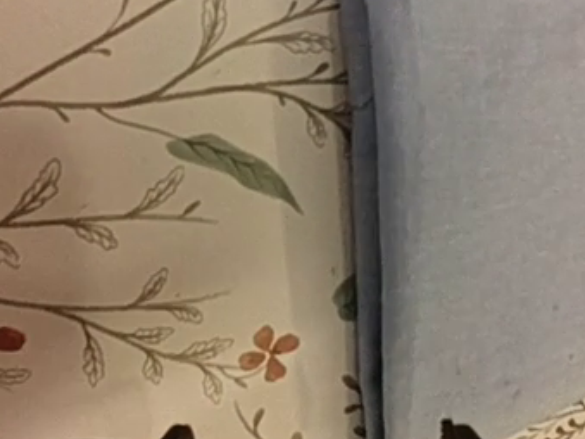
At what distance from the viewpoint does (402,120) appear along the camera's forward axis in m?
0.124

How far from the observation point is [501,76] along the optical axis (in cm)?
13.3

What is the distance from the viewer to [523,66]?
0.136 metres

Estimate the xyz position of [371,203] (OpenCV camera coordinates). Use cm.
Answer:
(1.9, -0.4, 14.2)

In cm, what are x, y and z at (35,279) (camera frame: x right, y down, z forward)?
(-5.4, 1.3, 11.6)

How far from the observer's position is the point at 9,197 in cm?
11.1

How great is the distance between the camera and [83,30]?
0.111m

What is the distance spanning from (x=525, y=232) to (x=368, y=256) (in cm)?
4.2

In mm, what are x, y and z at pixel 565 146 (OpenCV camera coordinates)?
(73, -19, 146)

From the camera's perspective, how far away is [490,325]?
14.5cm

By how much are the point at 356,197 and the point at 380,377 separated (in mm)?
45

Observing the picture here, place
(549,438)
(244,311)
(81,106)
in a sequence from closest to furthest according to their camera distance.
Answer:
(81,106)
(244,311)
(549,438)

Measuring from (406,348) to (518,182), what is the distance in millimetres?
50

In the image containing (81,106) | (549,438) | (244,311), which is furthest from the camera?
(549,438)

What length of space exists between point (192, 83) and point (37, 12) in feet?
0.121

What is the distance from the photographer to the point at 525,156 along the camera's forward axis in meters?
0.140

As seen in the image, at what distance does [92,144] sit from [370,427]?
101mm

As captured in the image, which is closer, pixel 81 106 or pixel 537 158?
pixel 81 106

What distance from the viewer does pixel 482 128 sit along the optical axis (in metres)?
0.132

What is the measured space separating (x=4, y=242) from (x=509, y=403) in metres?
0.137

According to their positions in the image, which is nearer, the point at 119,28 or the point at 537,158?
the point at 119,28

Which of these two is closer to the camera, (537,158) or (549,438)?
(537,158)

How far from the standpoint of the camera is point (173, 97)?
12.2cm
